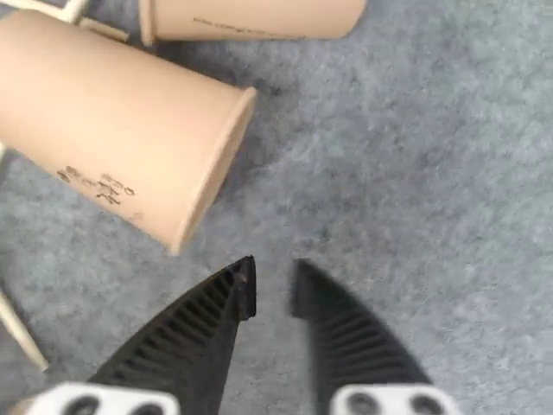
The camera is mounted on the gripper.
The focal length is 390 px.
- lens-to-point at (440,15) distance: 21.2 cm
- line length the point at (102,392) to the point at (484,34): 24.4 cm
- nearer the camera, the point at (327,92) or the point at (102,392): The point at (102,392)
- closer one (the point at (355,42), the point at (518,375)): The point at (355,42)
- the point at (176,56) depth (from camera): 19.0 cm
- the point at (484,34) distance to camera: 21.8 cm
